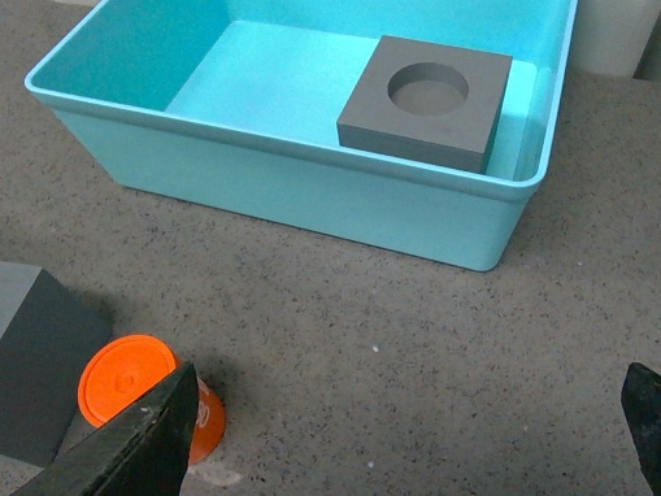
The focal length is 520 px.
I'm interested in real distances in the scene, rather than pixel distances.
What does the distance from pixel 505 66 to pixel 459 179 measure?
11.7cm

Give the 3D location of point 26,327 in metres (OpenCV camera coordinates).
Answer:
(-0.157, 0.041, 0.272)

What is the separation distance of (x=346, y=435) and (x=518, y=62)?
345 mm

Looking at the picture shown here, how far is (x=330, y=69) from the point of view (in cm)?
46.6

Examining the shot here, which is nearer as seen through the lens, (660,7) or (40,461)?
(40,461)

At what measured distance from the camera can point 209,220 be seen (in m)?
0.39

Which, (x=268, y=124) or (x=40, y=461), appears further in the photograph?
(x=268, y=124)

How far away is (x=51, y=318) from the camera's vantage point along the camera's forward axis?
0.29 m

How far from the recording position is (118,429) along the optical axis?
7.8cm

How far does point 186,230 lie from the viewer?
0.38m

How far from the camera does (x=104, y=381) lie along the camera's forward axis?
24.0 cm

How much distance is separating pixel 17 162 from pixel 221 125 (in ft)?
0.83

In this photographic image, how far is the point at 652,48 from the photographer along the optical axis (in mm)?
429

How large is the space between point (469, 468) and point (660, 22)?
0.39m

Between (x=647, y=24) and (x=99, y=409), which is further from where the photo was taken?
(x=647, y=24)

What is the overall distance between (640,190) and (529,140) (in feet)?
0.31

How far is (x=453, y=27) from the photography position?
444 mm

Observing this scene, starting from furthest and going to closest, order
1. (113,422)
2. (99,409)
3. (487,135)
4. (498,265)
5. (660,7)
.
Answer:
(660,7) → (498,265) → (487,135) → (99,409) → (113,422)

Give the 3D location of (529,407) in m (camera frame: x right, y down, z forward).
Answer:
(0.112, 0.090, 0.284)

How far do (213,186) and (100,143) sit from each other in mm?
82

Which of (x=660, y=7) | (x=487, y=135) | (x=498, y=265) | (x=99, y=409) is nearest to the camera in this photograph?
(x=99, y=409)

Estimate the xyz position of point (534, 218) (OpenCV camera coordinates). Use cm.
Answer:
(14.3, -2.1, 35.5)

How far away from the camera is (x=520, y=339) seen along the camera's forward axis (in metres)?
0.31
